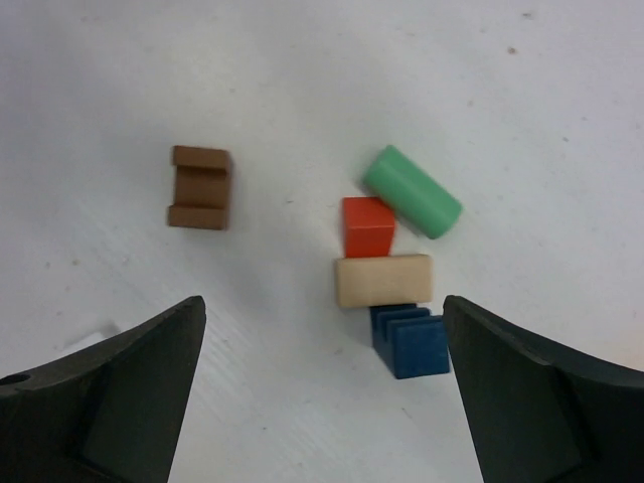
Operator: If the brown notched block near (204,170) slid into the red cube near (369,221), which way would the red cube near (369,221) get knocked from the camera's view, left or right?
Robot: right
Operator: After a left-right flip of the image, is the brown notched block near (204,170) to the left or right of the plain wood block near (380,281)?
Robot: right
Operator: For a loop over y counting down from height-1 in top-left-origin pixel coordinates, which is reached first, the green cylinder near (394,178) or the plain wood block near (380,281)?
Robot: the plain wood block
